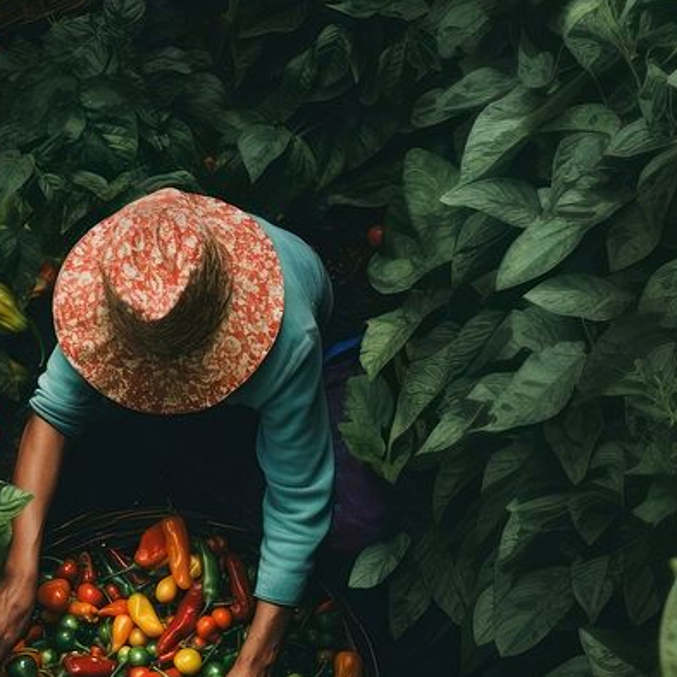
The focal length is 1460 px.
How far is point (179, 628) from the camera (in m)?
2.477
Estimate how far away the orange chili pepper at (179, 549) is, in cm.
253.0
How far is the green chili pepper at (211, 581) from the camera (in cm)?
252.0
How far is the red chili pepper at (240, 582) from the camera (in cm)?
253.3
